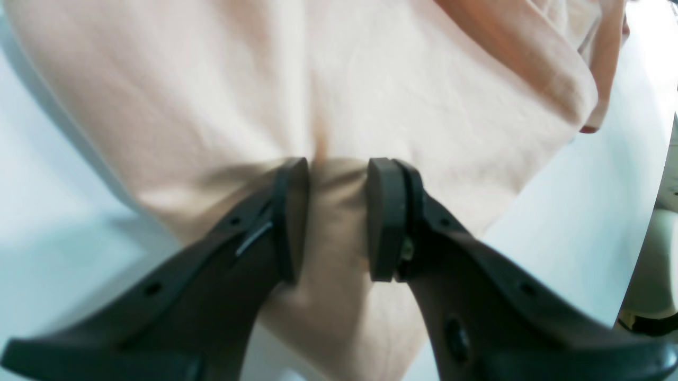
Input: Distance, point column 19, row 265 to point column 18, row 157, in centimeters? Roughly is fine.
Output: around 3 cm
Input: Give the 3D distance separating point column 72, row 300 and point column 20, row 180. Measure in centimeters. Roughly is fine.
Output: around 4 cm
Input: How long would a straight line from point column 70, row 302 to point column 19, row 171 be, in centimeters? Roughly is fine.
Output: around 4 cm
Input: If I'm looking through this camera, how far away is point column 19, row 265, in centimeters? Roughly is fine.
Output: around 8 cm
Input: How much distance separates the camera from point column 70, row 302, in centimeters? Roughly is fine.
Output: around 8 cm
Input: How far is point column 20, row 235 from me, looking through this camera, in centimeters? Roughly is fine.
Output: around 8 cm
